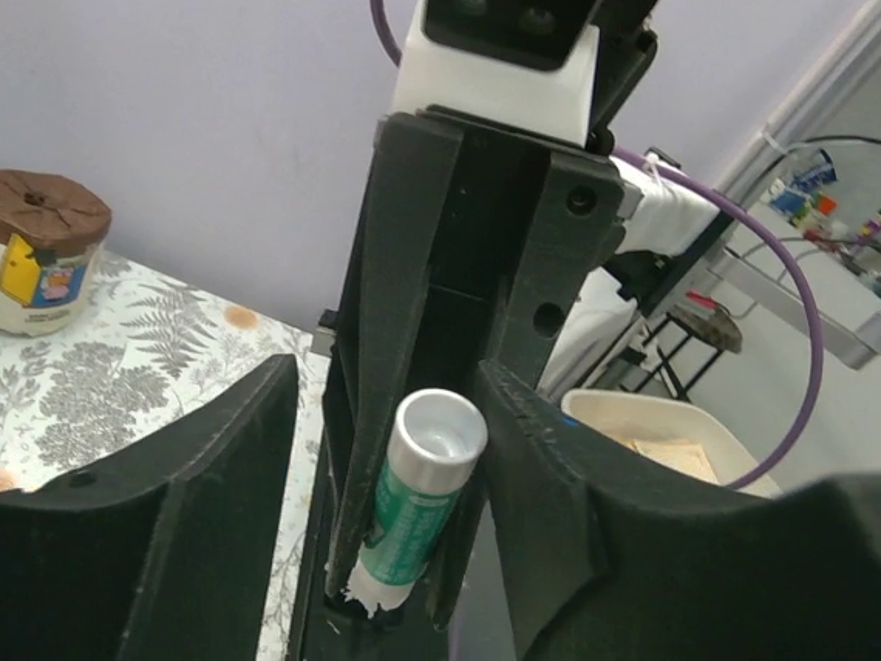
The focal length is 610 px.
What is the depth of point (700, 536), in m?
0.045
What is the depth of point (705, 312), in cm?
152.0
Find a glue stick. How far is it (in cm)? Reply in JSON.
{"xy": [438, 440], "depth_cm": 12.7}
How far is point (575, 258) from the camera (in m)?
0.161
